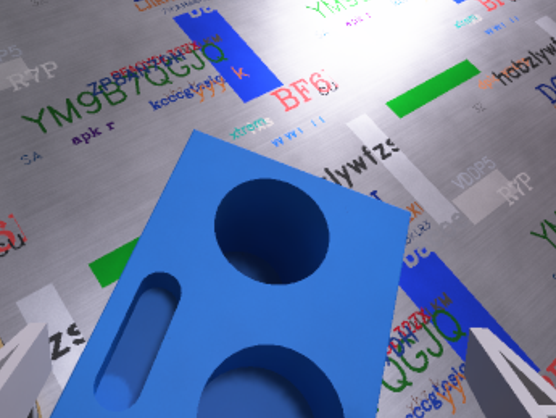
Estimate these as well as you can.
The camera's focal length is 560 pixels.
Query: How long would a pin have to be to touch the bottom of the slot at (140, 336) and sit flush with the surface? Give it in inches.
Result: 0.6in.
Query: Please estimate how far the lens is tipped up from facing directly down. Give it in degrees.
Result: 32°.
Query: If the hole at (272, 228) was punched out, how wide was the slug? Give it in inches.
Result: 1.7in.
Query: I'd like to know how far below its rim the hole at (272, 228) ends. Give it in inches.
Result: 2.6in.
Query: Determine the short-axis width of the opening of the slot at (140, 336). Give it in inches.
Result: 0.6in.
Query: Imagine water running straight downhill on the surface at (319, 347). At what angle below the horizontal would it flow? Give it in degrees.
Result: 0°.
